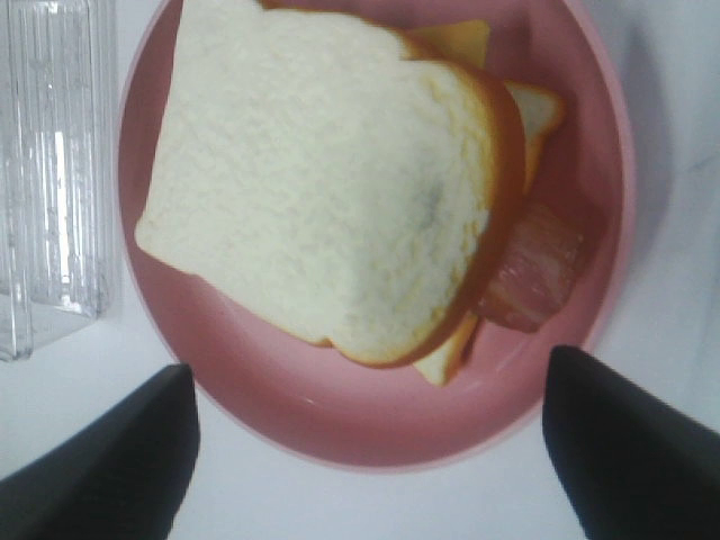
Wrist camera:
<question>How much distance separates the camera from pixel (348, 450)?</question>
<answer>The camera is separated from pixel (348, 450) by 8.6 inches.</answer>
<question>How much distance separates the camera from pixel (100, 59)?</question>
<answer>The camera is separated from pixel (100, 59) by 11.0 inches.</answer>
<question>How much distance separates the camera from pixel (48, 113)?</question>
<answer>The camera is separated from pixel (48, 113) by 11.9 inches.</answer>
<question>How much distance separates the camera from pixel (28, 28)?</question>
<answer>The camera is separated from pixel (28, 28) by 11.7 inches.</answer>
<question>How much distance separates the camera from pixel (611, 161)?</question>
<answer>The camera is separated from pixel (611, 161) by 6.5 inches.</answer>
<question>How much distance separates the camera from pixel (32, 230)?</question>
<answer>The camera is separated from pixel (32, 230) by 12.8 inches.</answer>
